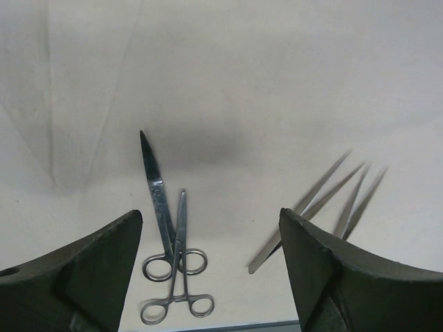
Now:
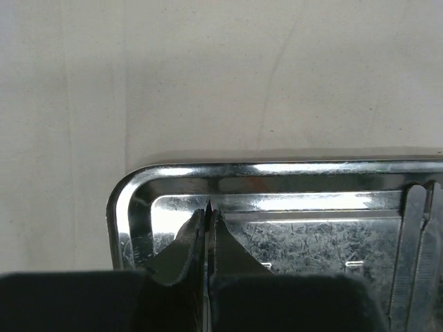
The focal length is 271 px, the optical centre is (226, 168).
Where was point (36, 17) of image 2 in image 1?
out of view
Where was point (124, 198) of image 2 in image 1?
out of view
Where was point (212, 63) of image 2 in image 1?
out of view
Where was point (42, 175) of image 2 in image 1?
out of view
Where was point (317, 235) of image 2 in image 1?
out of view
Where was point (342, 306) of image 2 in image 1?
on the gripper
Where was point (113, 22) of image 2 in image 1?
out of view
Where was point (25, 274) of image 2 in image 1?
on the gripper
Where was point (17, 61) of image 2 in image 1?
out of view
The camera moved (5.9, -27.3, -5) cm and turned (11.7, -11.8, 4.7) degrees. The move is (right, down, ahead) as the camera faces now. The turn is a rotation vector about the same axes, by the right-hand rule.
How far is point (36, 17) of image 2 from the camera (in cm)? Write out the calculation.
Match in image 1: out of view, so can't triangulate
Depth ≈ 14.2 cm
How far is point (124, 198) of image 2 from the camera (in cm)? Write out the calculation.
Match in image 1: out of view, so can't triangulate
Depth ≈ 16.1 cm
